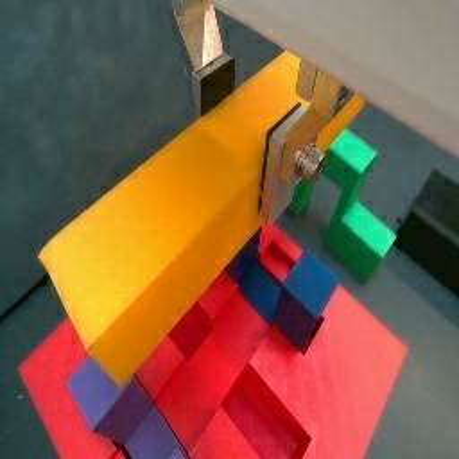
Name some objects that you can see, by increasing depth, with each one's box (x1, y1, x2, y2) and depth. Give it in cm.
- purple block: [68, 359, 154, 445], 17.1 cm
- blue block: [274, 253, 339, 351], 19.7 cm
- red puzzle board: [20, 273, 407, 459], 21.9 cm
- blue block: [226, 230, 262, 283], 24.6 cm
- green block: [325, 129, 377, 194], 26.4 cm
- blue block: [240, 262, 281, 325], 26.8 cm
- green block: [325, 201, 396, 281], 29.4 cm
- black block: [396, 170, 459, 294], 30.1 cm
- green block: [289, 179, 314, 215], 33.2 cm

